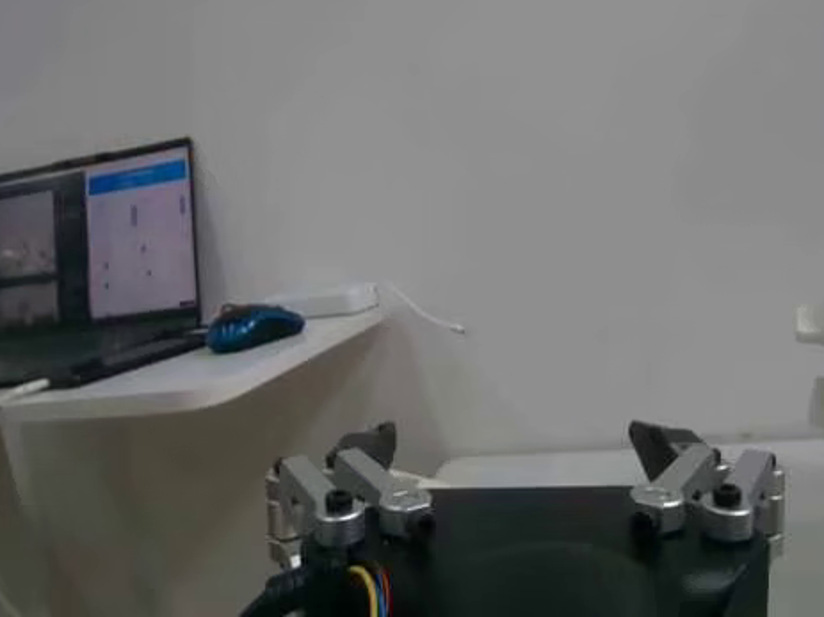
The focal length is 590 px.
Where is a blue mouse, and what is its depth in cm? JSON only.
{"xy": [251, 324], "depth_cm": 52.5}
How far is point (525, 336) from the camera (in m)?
0.701
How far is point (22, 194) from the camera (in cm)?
80.2
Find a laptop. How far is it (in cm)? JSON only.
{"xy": [93, 306], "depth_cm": 76.4}
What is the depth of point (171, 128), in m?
0.760
